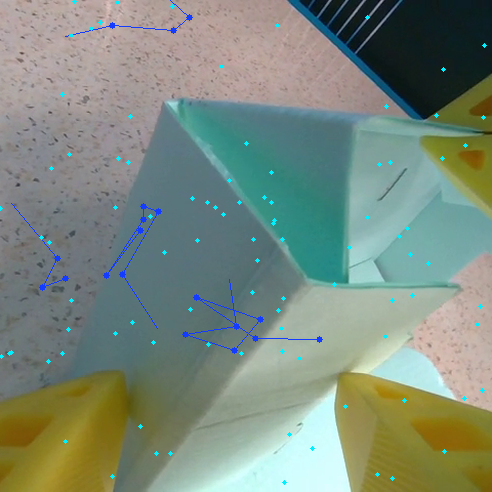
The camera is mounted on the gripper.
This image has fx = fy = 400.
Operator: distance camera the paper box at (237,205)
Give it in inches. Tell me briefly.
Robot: The depth is 2.5 inches.
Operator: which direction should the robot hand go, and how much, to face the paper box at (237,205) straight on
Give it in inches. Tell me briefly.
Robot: Approximately 0.0 inches right and 1.9 inches up.
